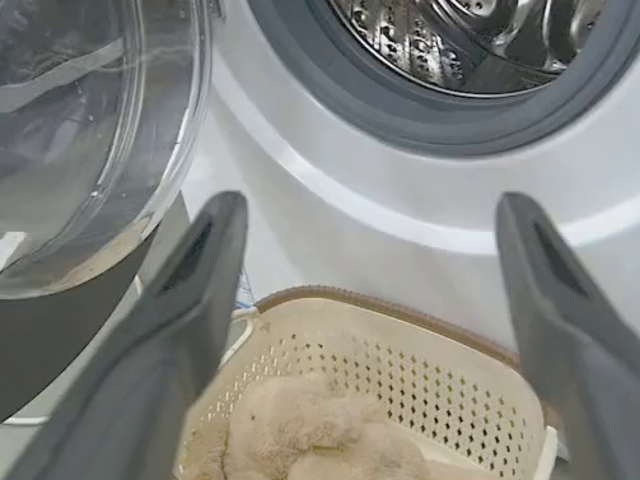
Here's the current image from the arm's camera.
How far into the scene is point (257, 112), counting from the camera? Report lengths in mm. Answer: I'd estimate 591 millimeters.
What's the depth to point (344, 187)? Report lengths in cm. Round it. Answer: 58 centimeters from the camera.
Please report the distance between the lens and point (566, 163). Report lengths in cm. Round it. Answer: Its depth is about 42 centimeters.
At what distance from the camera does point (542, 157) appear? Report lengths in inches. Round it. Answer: Around 17 inches.
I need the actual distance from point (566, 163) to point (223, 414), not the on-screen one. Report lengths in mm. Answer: Straight line: 372 millimeters.
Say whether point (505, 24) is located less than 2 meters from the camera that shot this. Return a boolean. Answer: True
